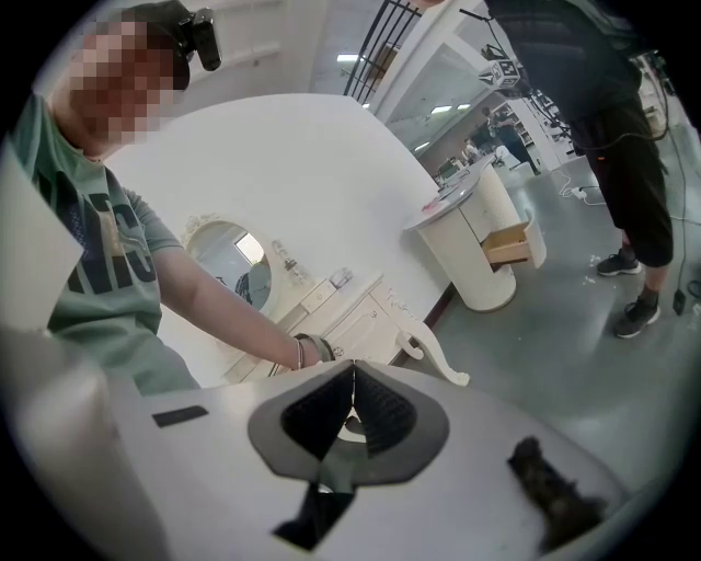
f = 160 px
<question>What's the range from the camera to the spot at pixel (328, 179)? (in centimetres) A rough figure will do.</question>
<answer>103cm</answer>
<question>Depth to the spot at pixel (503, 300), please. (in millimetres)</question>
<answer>857mm</answer>
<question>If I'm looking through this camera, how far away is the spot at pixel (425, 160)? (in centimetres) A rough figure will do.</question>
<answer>524cm</answer>
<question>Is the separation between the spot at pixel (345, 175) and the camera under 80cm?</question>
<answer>nope</answer>
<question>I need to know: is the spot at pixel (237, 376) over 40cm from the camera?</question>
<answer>yep</answer>
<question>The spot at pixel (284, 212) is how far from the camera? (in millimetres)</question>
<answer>906mm</answer>
